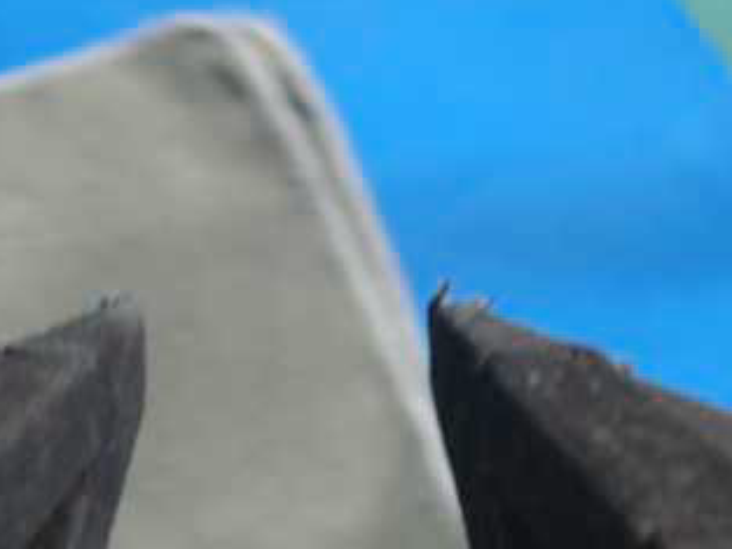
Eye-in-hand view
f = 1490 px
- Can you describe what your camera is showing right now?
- Two dark, worn-looking gripper fingers reach in from the lower left and lower right. Beyond them is a blurry greyish-beige item with a rounded corner and a paler edge, against a bright blue background. A small patch of pale green shows in the top right corner.
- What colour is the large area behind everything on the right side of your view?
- It is bright blue.
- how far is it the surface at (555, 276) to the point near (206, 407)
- 11.0 centimeters
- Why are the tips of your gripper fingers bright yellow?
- They aren't yellow; the tips of my gripper fingers are dark grey or black.
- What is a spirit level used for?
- A spirit level is used to check whether a surface is perfectly horizontal or vertical.
